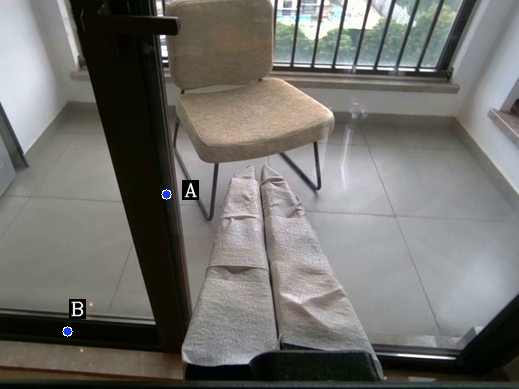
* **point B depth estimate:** 105 centimeters.
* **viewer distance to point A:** 62 centimeters.
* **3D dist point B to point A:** 75 centimeters.
